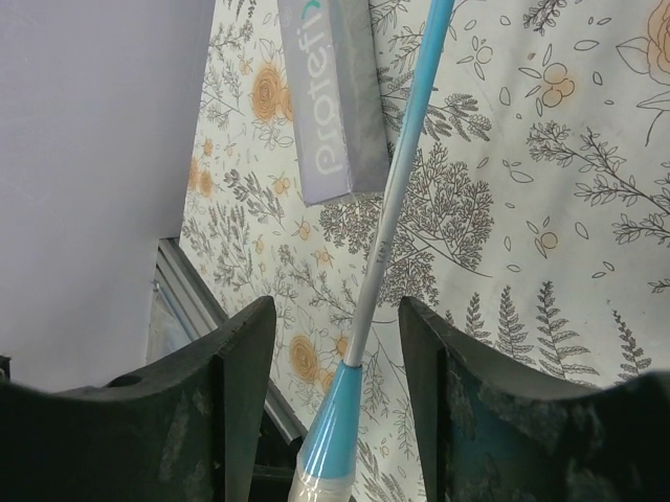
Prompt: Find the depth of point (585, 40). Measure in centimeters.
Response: 16.5

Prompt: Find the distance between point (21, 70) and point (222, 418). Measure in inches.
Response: 17.2

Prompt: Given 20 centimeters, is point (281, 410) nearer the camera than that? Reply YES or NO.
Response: NO.

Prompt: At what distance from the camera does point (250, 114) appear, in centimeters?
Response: 35.7

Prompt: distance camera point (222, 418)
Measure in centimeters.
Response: 8.7

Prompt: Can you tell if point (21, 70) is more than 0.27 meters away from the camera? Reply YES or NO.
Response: YES.

